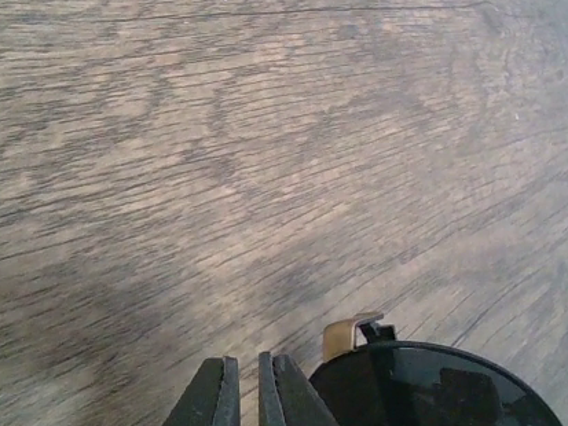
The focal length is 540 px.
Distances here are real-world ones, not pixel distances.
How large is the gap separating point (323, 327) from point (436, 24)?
13.9 cm

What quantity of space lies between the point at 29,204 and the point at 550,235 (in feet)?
0.716

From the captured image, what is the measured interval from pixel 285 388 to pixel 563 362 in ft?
0.599

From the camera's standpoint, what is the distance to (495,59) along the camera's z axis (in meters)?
0.244

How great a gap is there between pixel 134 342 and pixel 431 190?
0.385 ft

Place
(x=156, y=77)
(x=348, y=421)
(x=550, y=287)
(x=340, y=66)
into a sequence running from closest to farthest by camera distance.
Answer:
1. (x=348, y=421)
2. (x=156, y=77)
3. (x=340, y=66)
4. (x=550, y=287)

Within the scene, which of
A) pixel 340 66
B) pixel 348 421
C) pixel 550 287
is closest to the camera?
pixel 348 421

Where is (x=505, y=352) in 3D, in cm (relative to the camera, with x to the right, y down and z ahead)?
(7.6, 4.8, 19.3)

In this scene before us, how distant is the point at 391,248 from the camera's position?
16.2cm

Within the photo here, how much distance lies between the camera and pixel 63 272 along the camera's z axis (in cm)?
9.5

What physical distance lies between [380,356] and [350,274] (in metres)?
0.053

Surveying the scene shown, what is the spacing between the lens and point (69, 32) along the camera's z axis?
10.5cm

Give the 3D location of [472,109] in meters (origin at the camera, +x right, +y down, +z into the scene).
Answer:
(0.075, -0.041, 0.218)

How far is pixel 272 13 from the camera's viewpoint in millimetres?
149

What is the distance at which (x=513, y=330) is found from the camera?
0.200 meters

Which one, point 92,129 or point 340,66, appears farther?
point 340,66

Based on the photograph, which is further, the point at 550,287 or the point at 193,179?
the point at 550,287

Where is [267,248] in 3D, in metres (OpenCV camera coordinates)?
(-0.004, 0.008, 0.129)

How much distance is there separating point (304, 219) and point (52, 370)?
0.071 meters

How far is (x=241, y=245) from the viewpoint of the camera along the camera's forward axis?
124 mm

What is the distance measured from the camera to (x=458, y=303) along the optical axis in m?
0.180

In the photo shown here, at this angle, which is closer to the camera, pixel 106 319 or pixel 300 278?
pixel 106 319

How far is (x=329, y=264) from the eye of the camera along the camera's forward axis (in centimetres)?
14.2
